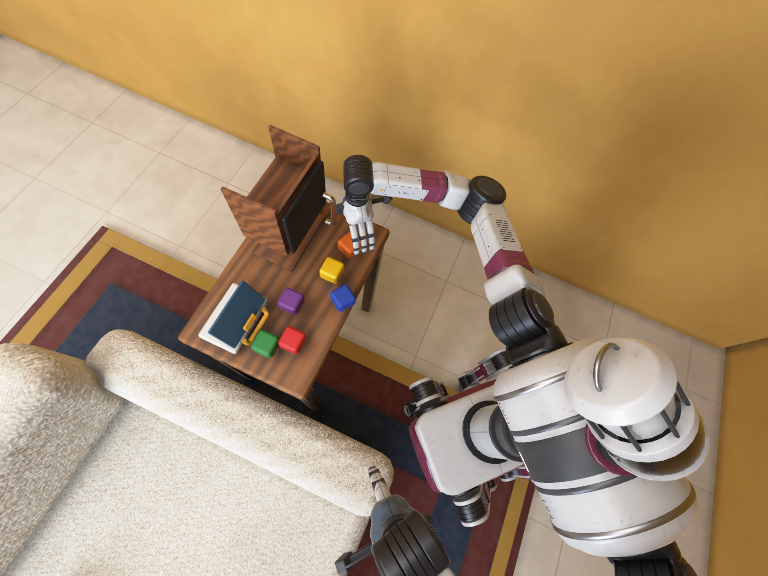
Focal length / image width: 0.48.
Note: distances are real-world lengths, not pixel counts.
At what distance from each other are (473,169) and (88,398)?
1625 mm

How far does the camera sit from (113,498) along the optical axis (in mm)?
1161

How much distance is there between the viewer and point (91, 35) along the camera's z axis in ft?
6.648

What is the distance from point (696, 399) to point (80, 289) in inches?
123.25

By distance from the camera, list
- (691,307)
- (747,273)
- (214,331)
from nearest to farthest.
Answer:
(214,331) → (747,273) → (691,307)

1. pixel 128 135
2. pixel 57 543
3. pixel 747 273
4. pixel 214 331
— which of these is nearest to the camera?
pixel 214 331

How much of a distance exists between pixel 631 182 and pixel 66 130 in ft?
9.502

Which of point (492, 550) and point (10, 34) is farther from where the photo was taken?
point (10, 34)

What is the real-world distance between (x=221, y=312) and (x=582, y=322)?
1.848m

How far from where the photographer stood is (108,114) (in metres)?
2.253

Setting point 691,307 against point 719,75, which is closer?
point 719,75

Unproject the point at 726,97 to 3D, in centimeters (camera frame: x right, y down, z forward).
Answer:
(96.5, -53.7, 107.3)

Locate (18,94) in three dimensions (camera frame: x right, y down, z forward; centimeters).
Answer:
(-215.2, -113.9, 224.2)

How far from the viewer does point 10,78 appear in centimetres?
227.8

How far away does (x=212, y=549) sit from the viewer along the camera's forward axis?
1.139 meters

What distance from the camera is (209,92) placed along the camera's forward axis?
2022 millimetres

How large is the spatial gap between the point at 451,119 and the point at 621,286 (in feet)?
4.100

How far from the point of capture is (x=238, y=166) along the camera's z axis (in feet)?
7.246

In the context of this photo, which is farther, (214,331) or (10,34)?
(10,34)

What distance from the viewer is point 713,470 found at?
6.036 feet

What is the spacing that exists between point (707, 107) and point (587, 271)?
98.0cm

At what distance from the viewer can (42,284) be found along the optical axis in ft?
6.074

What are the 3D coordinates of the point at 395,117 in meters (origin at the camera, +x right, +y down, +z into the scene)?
(0.049, -0.733, 1.636)
